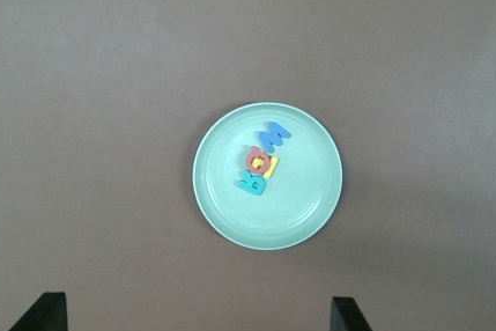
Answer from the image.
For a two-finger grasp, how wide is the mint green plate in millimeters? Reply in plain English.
Approximately 198 mm.
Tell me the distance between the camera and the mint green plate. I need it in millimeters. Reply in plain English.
It's 616 mm away.
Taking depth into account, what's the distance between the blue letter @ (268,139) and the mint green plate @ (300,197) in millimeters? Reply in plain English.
Roughly 91 mm.
